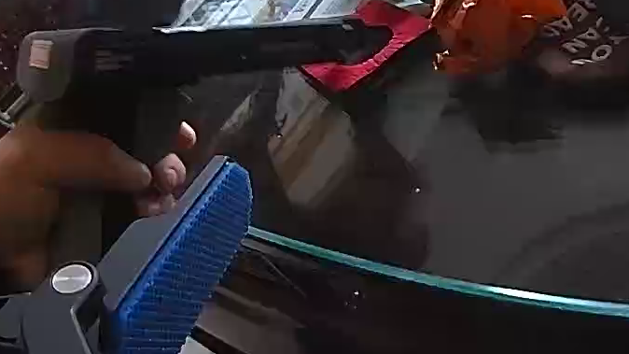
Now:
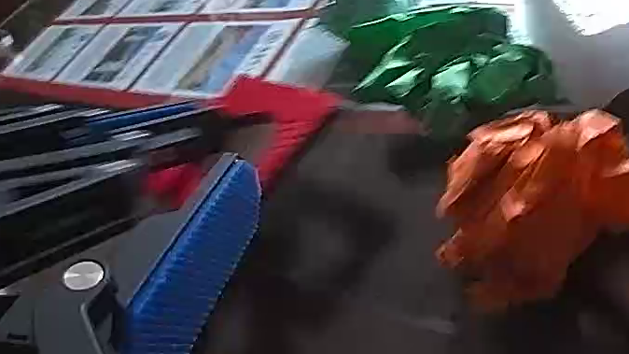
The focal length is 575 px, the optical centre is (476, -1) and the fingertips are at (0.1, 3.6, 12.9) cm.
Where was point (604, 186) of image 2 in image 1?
out of view
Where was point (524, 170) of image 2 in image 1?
out of view
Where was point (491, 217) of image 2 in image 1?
[455, 17]
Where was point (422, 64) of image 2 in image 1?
out of view
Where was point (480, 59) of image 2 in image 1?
out of view
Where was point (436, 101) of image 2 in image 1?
out of view
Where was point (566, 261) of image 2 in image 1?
[505, 40]
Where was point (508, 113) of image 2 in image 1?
out of view
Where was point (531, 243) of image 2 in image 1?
[479, 28]
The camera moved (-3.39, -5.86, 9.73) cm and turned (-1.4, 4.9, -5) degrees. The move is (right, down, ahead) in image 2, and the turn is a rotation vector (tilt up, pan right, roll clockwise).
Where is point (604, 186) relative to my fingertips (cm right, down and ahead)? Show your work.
Match in image 1: out of view, so can't triangulate
Depth by eye ≈ 14.3 cm
Right of the camera ≈ 3.4 cm
Down from the camera ≈ 4.9 cm
From the fingertips = (right, down, depth) - fingertips = (3.4, 4.9, 14.3) - (0.1, 3.6, 12.9) = (3.3, 1.3, 1.4) cm
Would the fingertips close on that exact spot? maybe
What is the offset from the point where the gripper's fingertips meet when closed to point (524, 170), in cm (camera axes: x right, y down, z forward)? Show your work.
Match in image 1: out of view, so can't triangulate
Depth by eye ≈ 14.8 cm
Right of the camera ≈ 1.3 cm
Down from the camera ≈ 4.6 cm
From the fingertips = (right, down, depth) - fingertips = (1.3, 4.6, 14.8) - (0.1, 3.6, 12.9) = (1.2, 1.0, 1.9) cm
Would the fingertips close on that exact spot? no
